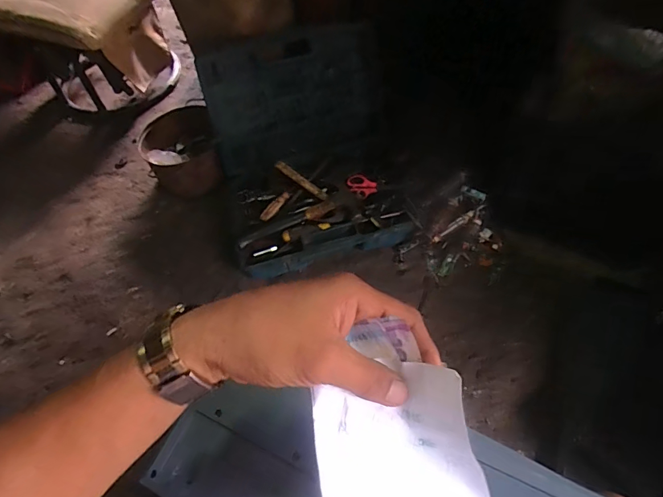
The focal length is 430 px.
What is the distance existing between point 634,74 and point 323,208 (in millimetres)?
642

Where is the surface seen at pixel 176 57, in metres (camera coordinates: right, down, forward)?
(-0.509, -0.627, 1.403)

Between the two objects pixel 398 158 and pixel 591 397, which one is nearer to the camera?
pixel 591 397

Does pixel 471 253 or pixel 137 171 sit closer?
pixel 471 253

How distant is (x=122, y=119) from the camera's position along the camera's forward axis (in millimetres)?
1308

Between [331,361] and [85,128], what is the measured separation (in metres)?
1.568

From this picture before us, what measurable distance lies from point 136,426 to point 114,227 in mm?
976

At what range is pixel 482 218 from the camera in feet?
3.159

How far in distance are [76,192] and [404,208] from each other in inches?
36.26

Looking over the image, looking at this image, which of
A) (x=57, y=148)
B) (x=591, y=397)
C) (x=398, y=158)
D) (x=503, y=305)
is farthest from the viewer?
(x=57, y=148)

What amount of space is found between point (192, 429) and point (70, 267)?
851mm

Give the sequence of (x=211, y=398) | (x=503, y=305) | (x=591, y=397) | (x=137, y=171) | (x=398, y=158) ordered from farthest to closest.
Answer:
(x=137, y=171), (x=398, y=158), (x=503, y=305), (x=591, y=397), (x=211, y=398)

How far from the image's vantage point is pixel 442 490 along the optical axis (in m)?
0.256

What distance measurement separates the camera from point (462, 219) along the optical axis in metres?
0.936

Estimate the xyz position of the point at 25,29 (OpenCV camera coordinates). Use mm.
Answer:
(-861, -616, 1200)

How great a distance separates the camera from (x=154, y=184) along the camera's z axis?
3.801 ft

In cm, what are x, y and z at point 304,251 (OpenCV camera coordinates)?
(-6.0, 0.7, 94.5)

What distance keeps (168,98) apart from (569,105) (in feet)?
3.785

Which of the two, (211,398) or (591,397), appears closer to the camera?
(211,398)

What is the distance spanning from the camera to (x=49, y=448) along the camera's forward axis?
0.743 ft

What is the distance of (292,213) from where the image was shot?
3.322 ft

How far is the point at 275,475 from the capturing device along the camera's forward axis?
357 mm

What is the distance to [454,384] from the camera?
231 mm
